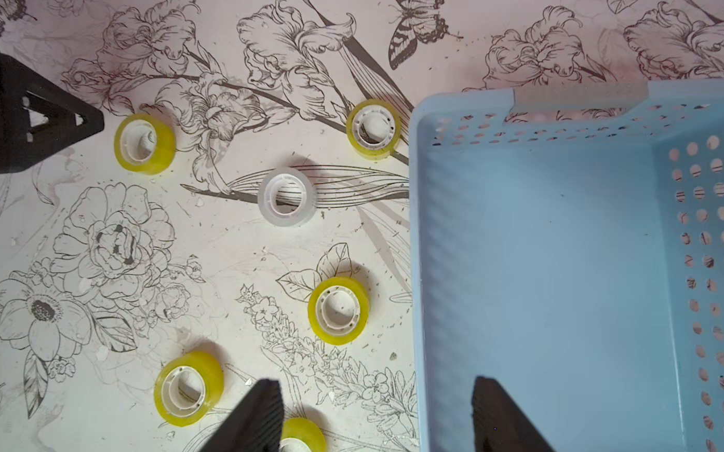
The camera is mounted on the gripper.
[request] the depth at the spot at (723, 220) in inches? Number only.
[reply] 9
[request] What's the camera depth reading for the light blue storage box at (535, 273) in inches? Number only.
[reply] 11
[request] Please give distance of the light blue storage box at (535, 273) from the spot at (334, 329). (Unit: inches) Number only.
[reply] 7
